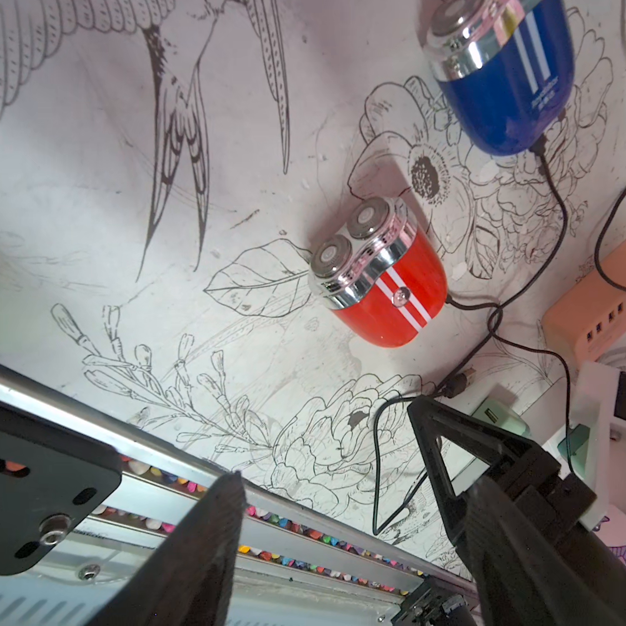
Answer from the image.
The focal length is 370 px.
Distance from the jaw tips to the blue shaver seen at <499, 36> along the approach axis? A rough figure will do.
10 cm
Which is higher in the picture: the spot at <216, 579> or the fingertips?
The fingertips
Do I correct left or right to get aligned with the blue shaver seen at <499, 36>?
Right
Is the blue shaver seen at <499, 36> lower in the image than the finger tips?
No
